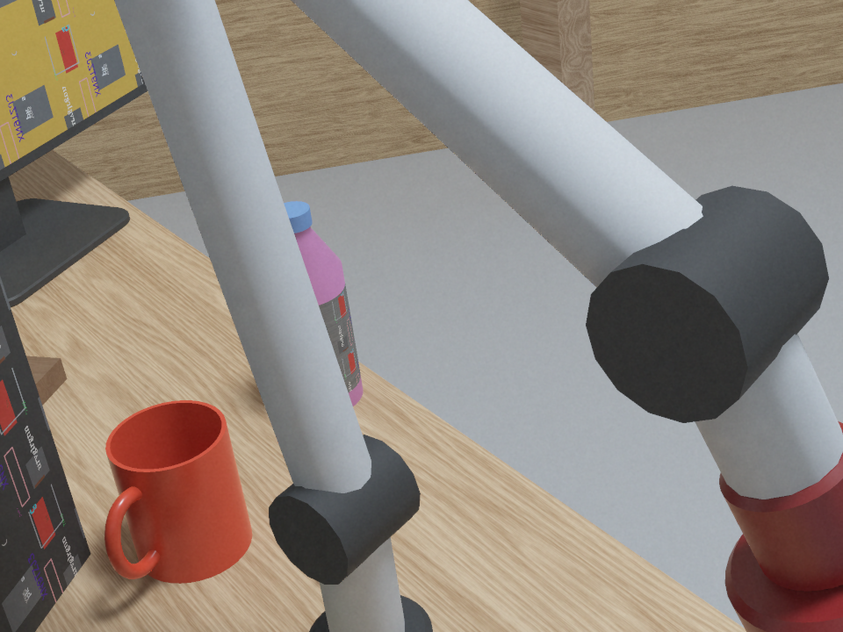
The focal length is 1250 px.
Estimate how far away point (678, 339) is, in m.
0.40
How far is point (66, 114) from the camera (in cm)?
138.0
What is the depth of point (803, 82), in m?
3.68
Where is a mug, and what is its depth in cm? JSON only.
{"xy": [177, 501], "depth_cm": 81.7}
